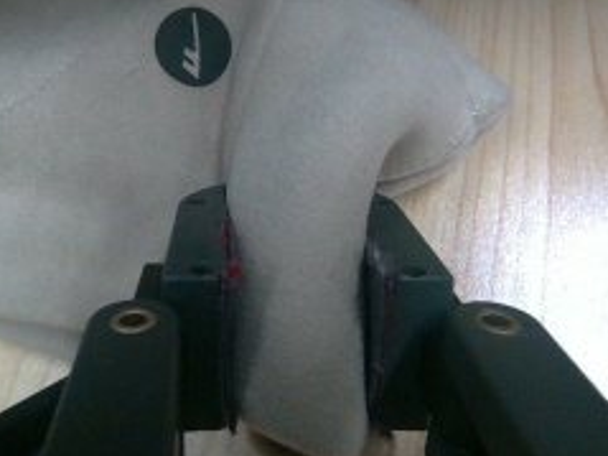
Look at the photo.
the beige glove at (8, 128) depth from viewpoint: 11.1 centimeters
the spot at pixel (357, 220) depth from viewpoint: 8.6 centimeters
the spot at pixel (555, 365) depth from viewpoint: 6.6 centimeters
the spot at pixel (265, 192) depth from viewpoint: 8.9 centimeters
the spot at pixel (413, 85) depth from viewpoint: 9.4 centimeters
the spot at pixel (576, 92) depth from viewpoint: 12.6 centimeters
